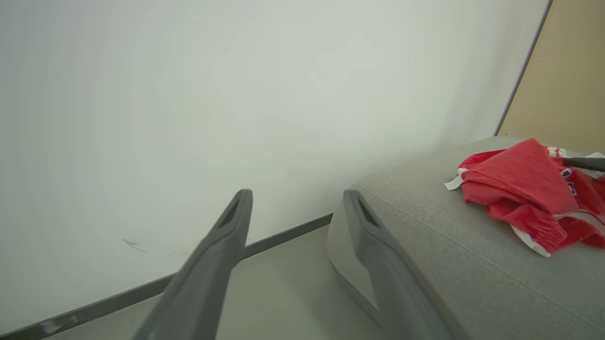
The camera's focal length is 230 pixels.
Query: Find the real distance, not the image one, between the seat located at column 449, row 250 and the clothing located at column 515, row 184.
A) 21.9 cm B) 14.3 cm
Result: B
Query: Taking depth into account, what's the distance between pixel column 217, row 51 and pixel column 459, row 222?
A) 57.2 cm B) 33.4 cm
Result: A
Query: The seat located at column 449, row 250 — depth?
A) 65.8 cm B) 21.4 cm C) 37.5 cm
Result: C
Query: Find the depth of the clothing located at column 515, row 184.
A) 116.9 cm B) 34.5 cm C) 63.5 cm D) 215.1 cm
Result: B
